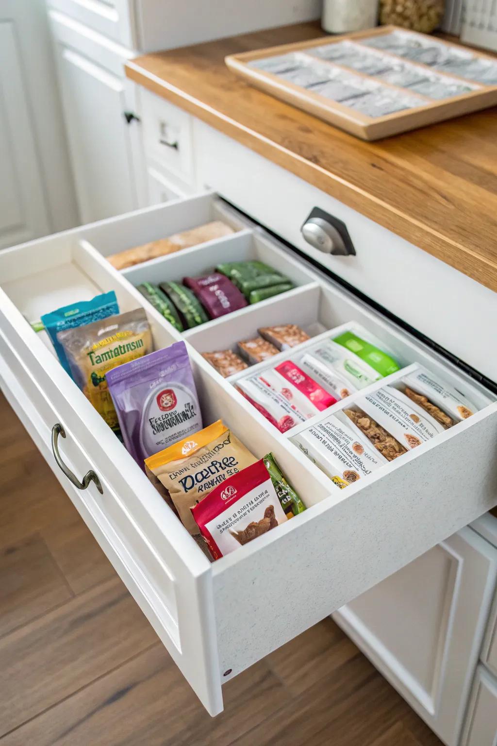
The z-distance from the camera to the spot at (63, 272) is 1.57 m.
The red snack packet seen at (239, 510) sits 1.14 m from the camera.
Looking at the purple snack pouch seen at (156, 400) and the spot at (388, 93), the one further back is the spot at (388, 93).
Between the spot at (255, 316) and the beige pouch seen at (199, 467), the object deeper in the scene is the spot at (255, 316).
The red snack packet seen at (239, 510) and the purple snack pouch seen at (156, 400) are 0.21 m apart.
